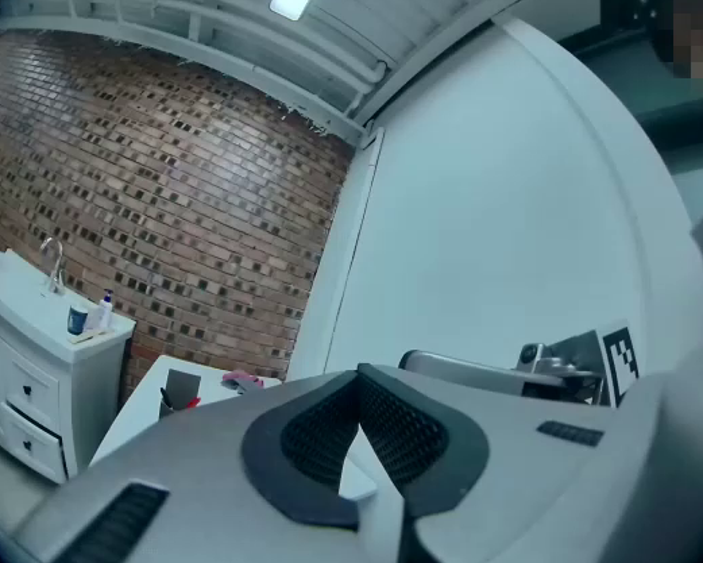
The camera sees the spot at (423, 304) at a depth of 549mm.
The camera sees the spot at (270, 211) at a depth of 1127mm.
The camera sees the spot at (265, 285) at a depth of 1092mm.
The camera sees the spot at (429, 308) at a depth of 529mm.
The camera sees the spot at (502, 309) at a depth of 373mm.
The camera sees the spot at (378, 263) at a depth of 770mm.
